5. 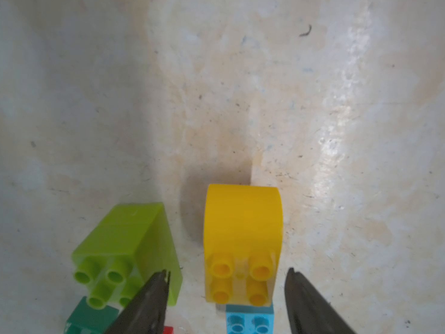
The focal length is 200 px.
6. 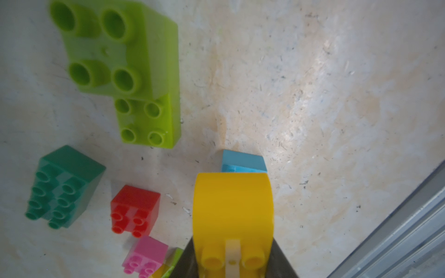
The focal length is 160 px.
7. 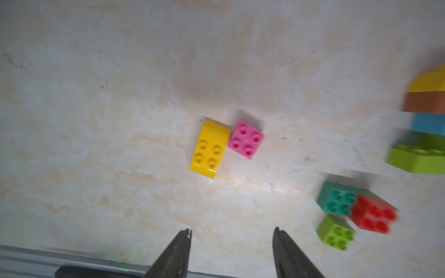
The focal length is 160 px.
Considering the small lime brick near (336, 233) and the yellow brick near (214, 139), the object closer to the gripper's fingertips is the yellow brick.
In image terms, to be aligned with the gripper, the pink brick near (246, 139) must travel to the left.
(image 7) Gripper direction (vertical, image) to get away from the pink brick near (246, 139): down.
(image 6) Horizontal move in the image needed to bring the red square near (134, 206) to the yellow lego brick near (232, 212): right.
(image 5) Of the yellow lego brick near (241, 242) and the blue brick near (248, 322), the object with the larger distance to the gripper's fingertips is the blue brick.
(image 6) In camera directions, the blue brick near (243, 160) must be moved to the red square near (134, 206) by 3.3 in left, 1.4 in down and 0.5 in forward.
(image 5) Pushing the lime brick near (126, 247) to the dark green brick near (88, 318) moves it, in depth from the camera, farther
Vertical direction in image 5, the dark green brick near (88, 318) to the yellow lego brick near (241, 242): up.
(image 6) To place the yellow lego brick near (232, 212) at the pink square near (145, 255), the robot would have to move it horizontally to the left in the image.
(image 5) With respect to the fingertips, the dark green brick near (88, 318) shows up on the left side of the frame.
